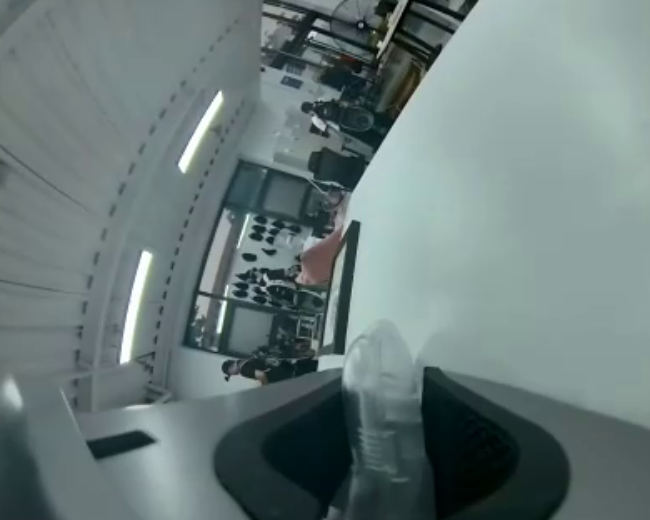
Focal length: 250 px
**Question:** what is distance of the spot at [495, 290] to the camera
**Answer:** 9.0 centimeters from the camera.

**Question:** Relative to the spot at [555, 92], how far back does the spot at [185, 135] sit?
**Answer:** It's 308.5 centimeters farther away.

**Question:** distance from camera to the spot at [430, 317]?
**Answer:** Close to 14.2 centimeters.

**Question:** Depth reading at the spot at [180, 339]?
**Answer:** The camera is 425.5 centimeters from the spot at [180, 339].

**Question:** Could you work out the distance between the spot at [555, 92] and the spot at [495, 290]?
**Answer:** 9.5 centimeters

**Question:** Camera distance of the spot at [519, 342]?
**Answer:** Approximately 7.2 centimeters.

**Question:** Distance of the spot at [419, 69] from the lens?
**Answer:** It's about 295.1 centimeters away.

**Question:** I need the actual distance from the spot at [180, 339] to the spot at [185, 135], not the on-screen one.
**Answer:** Straight line: 317.8 centimeters.

